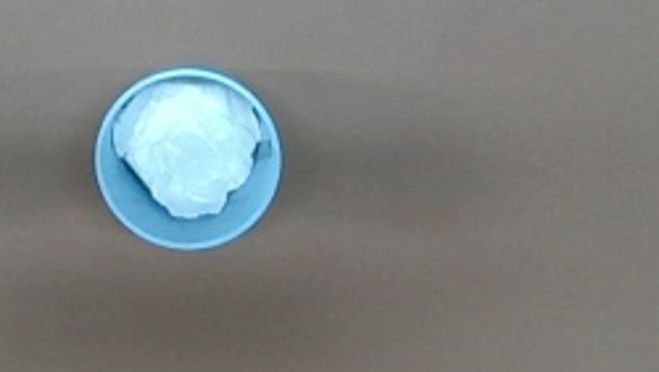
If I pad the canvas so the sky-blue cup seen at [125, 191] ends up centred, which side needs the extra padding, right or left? Left
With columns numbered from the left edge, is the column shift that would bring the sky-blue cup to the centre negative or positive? Positive
